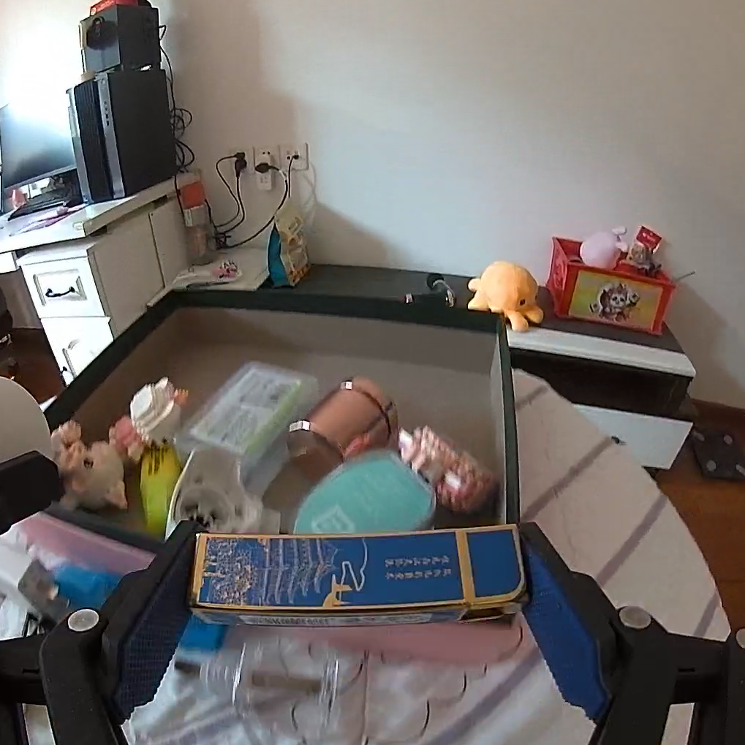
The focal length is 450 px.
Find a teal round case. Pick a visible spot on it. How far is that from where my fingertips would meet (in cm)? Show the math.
Where the fingertips would meet: pixel (358, 535), depth ≈ 12.9 cm
Teal round case: pixel (364, 503), depth ≈ 20.9 cm
Forward = object depth - fingertip depth = 20.9 - 12.9 = 8.0 cm
Right of the fingertips ≈ 0.3 cm
Down from the fingertips ≈ 0.7 cm
Straight-line distance = sqrt(forward^2 + right^2 + down^2) = sqrt(8.0^2 + 0.3^2 + 0.7^2) = 8.0 cm
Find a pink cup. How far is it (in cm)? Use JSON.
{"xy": [342, 426], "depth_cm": 24.2}
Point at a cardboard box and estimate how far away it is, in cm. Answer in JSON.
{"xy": [503, 422], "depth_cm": 23.7}
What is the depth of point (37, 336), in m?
1.876
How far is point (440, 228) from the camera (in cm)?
121.5
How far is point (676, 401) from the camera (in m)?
0.963
